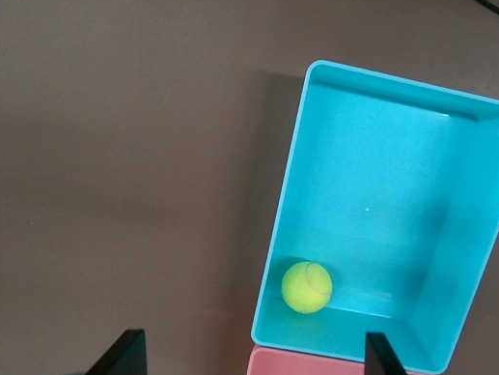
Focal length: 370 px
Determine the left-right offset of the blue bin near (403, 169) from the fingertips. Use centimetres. Right by 17.1 cm.
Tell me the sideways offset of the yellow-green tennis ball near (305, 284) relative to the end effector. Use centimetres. Right by 4.1 cm.
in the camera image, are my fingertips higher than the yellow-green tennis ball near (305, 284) No.
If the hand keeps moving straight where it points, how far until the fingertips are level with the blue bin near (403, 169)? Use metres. 0.332 m.
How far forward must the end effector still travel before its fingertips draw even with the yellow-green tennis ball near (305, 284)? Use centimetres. 29.5 cm.
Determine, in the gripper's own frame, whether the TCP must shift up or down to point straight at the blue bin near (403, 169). Up.
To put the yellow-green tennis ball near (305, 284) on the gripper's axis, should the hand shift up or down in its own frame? Down.
